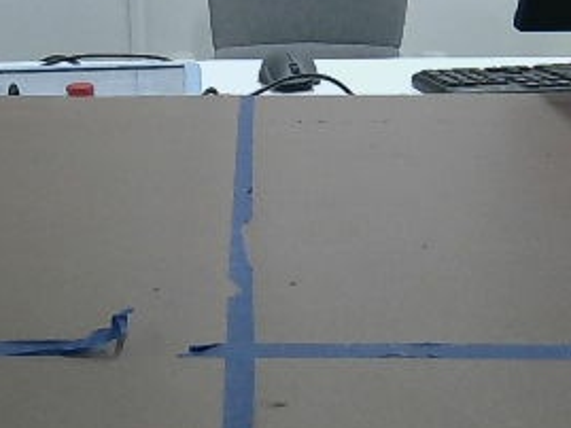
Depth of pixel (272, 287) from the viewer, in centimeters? approximately 39.8 centimeters
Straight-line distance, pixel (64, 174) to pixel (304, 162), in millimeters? approximately 136 millimeters
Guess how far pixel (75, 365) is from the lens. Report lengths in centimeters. approximately 33.0 centimeters
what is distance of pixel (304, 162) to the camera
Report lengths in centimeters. approximately 56.3 centimeters
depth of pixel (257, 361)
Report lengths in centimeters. approximately 33.7 centimeters
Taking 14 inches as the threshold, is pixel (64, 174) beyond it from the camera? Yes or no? yes
